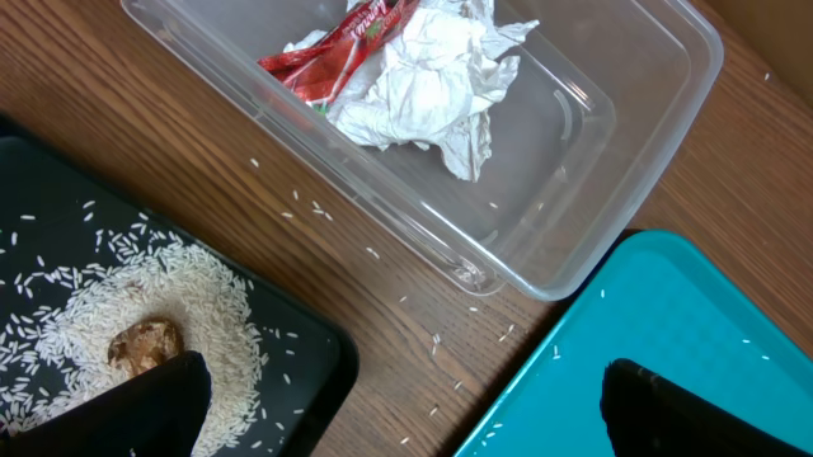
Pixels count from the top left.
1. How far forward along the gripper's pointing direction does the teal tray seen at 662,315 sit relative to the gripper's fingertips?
Close to 18.4 centimeters.
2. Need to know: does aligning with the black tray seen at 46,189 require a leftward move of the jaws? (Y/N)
Y
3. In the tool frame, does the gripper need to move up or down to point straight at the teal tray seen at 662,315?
Shift down.
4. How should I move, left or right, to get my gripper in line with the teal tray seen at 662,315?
The teal tray seen at 662,315? right.
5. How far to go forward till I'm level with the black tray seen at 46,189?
16.3 centimeters.
